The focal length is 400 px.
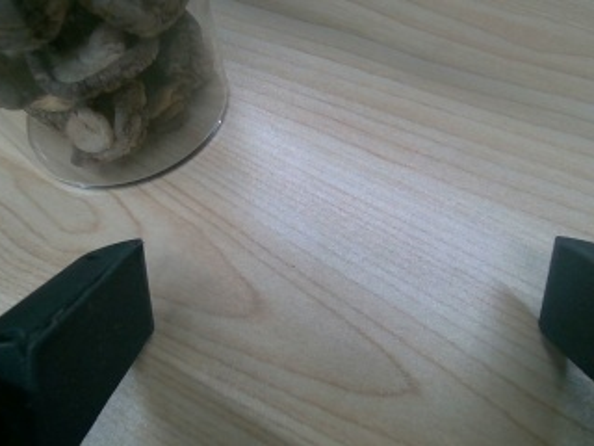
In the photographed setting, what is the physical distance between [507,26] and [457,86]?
3.5 cm

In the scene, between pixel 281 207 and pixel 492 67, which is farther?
pixel 492 67

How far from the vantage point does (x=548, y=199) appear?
0.325 feet

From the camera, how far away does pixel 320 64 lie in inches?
4.88

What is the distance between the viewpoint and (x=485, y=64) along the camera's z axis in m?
0.12

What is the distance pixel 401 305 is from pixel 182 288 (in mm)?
49

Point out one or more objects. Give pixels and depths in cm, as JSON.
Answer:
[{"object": "jar", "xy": [88, 84], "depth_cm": 8.0}]

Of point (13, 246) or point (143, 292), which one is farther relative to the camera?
point (13, 246)

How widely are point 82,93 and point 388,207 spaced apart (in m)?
0.07

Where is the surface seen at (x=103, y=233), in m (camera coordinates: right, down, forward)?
(-0.047, 0.002, 0.098)

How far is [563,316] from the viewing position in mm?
72

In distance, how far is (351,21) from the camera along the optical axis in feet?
0.44

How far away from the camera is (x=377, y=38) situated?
129 mm

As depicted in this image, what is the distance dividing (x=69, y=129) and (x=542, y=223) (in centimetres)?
11.2

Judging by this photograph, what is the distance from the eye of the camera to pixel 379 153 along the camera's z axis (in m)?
0.11

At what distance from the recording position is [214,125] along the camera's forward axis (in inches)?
4.38

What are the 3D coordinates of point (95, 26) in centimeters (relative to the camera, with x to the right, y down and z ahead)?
(-3.9, -3.8, 7.8)
